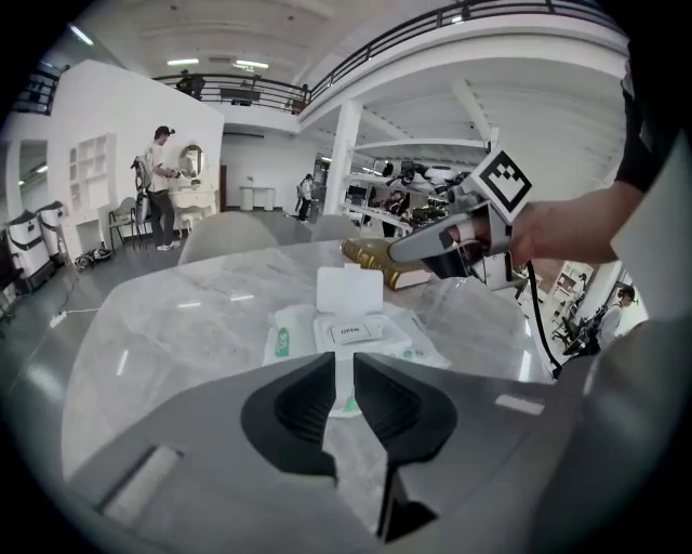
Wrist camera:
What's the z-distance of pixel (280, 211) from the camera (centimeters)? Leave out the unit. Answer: 522
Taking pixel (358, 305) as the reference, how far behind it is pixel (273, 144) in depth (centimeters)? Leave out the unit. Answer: 384
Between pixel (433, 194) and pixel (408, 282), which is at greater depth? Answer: pixel (433, 194)
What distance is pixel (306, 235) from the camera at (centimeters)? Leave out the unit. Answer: 346
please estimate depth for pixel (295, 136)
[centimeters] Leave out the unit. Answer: 418
